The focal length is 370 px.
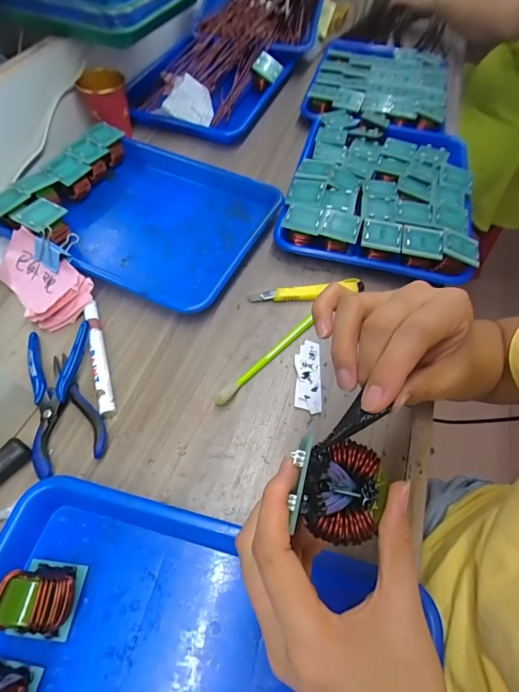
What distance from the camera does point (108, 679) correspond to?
257 millimetres

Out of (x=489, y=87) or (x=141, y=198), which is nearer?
(x=141, y=198)

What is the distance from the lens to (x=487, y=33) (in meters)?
0.878

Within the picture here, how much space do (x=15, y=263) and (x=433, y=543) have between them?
0.562 metres

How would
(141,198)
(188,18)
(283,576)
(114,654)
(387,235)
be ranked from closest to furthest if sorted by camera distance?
1. (283,576)
2. (114,654)
3. (387,235)
4. (141,198)
5. (188,18)

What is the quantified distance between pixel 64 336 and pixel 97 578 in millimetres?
245

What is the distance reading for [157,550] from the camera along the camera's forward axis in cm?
29.8

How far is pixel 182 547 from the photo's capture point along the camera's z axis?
299 mm

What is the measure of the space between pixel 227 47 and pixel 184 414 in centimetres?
76.6

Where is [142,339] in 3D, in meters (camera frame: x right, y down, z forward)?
(-0.131, -0.007, 0.409)

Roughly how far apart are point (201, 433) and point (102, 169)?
16.93 inches

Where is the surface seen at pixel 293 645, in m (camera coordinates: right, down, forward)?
(0.013, 0.113, 0.138)

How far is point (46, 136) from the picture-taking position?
542 mm

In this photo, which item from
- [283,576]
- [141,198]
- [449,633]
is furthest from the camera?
[141,198]

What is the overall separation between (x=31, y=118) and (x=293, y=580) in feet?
2.146

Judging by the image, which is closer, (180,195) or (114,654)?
(114,654)

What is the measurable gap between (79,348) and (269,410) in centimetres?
20.9

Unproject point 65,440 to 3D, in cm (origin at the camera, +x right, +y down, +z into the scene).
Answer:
(-18.4, 9.0, 34.7)

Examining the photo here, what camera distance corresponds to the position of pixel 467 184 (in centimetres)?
49.8

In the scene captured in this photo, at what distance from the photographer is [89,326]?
39.9cm

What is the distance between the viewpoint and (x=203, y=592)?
284mm

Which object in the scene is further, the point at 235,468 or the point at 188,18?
the point at 188,18

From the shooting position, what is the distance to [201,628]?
27.3cm
